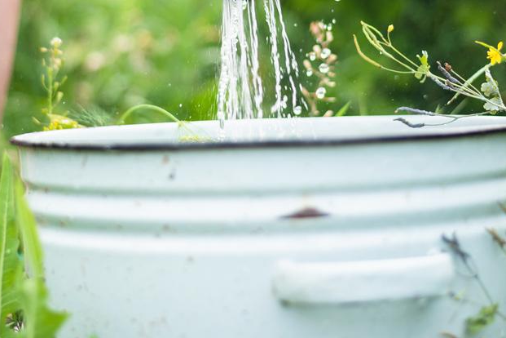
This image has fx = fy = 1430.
> How far is the bucket handle lug at [363, 280] away from the bucket rim at [267, 143] (mm)? Reply in plain English.
Around 109 mm.
> How far is the surface at [179, 156] away from the surface at [213, 258] (mm)? Reply in plain English.
Around 72 mm.
> How far is the surface at [458, 144] away from the surface at [407, 218] (mm)? Reply in plain English.
Around 61 mm.
> the depth at the surface at [458, 144] (mm)? Reply in plain English.
Looks like 971 mm.
> How far from the camera would you say the surface at [179, 156] is (mm)? Reply in plain English.
Depth: 952 mm.
